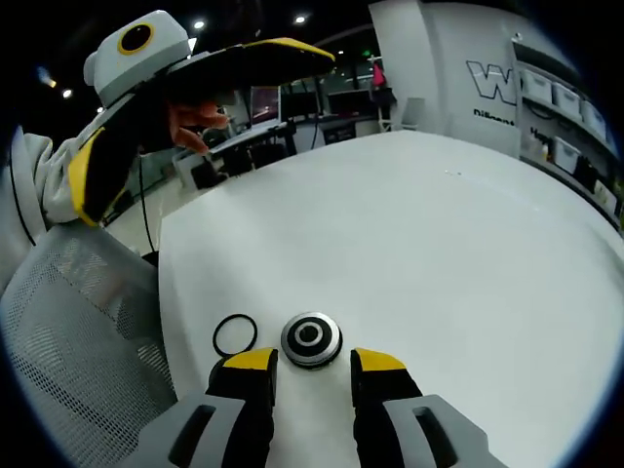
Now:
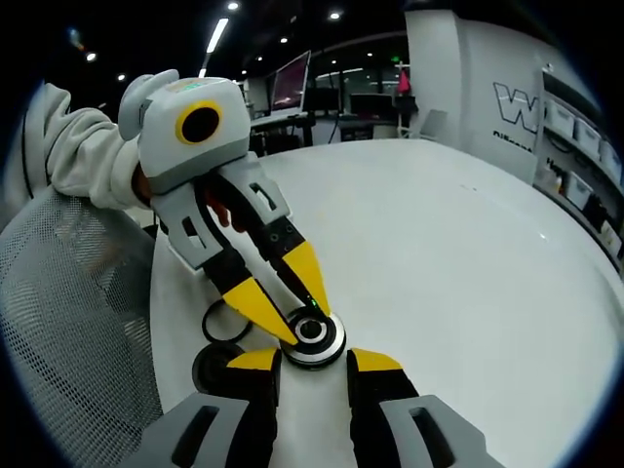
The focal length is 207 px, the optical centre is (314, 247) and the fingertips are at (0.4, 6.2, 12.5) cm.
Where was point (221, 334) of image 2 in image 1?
[231, 348]
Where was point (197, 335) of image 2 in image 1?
[209, 352]
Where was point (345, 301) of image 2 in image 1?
[340, 304]
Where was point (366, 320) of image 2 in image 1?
[361, 319]
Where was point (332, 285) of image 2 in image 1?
[328, 289]
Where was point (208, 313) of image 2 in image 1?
[217, 329]
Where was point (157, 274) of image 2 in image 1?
[164, 295]
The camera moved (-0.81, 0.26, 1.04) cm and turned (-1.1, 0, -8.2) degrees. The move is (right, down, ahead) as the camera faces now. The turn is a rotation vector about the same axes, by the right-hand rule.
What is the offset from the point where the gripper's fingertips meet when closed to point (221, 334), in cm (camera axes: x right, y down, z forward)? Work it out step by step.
Same point in image 1: (231, 348)
Lens distortion: too large to triangulate
Depth: about 13.6 cm
Right of the camera: about -7.1 cm
Down from the camera: about 6.7 cm
From the fingertips = (right, down, depth) - fingertips = (-7.1, 6.7, 13.6) - (0.4, 6.2, 12.5) = (-7.5, 0.5, 1.1) cm
Between the fingers? no
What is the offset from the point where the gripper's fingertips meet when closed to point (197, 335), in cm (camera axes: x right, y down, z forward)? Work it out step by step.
Same point in image 1: (209, 352)
Lens distortion: too large to triangulate
Depth: about 13.4 cm
Right of the camera: about -9.3 cm
Down from the camera: about 7.1 cm
From the fingertips = (right, down, depth) - fingertips = (-9.3, 7.1, 13.4) - (0.4, 6.2, 12.5) = (-9.7, 0.9, 0.9) cm
Between the fingers? no
